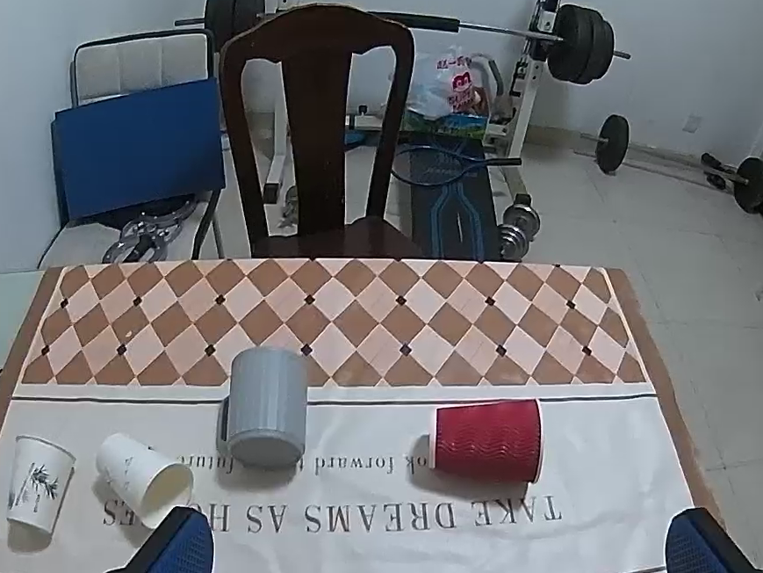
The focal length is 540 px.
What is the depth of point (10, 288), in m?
0.62
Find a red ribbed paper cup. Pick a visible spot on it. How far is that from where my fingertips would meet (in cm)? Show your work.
Where the fingertips would meet: at (443, 506), depth ~ 12.9 cm
Red ribbed paper cup: at (479, 440), depth ~ 51.5 cm
Ahead = object depth - fingertip depth = 51.5 - 12.9 = 38.6 cm
Right of the fingertips ~ 3.8 cm
Down from the fingertips ~ 4.4 cm
Distance = sqrt(ahead**2 + right**2 + down**2) = sqrt(38.6**2 + 3.8**2 + 4.4**2) = 39.0 cm
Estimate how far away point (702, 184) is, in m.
2.62
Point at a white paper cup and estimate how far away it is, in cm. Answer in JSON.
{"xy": [153, 483], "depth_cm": 45.0}
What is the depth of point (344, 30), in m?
0.97
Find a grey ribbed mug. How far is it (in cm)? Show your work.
Pixel: (265, 404)
Edge pixels: (261, 466), (264, 346)
Span in the image = sqrt((264 - 261)**2 + (466 - 346)**2) = 120 px
True span ~ 11.9 cm
Distance from the camera = focal length * true span / span in the image = 540 * 11.9 / 120 = 53.5 cm
